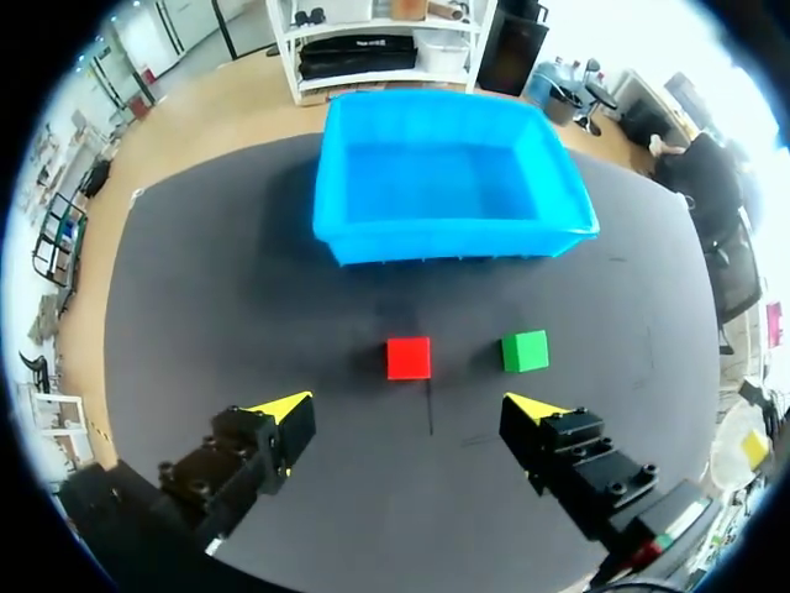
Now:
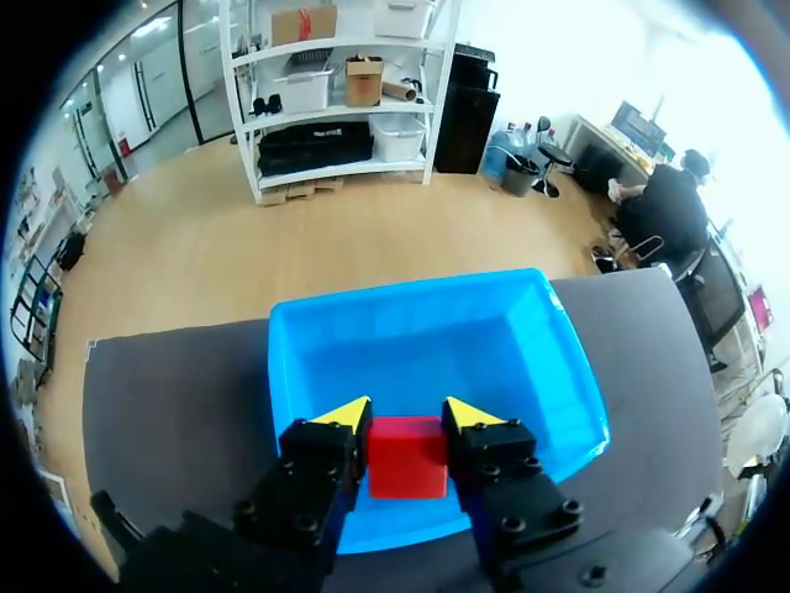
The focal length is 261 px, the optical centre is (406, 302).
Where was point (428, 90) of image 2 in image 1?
[476, 13]
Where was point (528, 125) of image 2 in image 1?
[577, 63]
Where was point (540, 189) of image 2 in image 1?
[582, 125]
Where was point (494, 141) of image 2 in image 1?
[540, 69]
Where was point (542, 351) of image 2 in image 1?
[541, 173]
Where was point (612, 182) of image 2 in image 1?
[655, 137]
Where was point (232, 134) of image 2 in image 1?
[270, 46]
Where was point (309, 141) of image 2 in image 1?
[351, 49]
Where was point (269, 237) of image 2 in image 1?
[308, 132]
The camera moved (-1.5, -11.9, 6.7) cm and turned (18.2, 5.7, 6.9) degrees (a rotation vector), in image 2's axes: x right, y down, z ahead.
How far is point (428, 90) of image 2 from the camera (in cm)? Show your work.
Match in image 1: (476, 13)
Lens distortion: too large to triangulate
Depth by eye: about 116.6 cm
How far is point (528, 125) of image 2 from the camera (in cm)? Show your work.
Match in image 1: (577, 63)
Lens distortion: too large to triangulate
Depth by eye: about 149.5 cm
